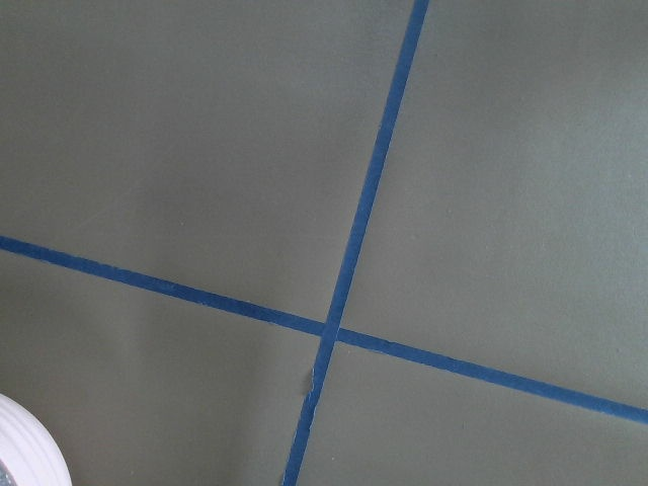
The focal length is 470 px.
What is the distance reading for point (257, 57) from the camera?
1.104ft

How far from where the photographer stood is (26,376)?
33.5cm

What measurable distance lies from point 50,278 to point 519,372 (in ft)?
1.130

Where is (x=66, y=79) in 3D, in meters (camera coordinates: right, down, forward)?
(-0.187, -0.117, 0.336)

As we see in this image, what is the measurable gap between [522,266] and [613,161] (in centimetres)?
10.0

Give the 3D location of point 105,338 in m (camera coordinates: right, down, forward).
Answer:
(-0.157, 0.070, 0.336)

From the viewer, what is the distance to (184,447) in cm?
33.6

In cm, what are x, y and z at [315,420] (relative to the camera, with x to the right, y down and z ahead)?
(-0.7, 12.9, 33.6)

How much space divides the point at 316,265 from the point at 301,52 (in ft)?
0.505

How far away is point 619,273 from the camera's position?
1.105 feet

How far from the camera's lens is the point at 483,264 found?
336mm

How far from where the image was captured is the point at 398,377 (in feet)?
1.103

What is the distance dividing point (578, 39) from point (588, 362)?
233mm

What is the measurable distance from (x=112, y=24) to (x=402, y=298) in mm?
287

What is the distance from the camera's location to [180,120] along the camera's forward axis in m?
0.336

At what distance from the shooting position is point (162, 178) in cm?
33.6

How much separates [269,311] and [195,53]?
19.3 cm

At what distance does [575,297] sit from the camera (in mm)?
337
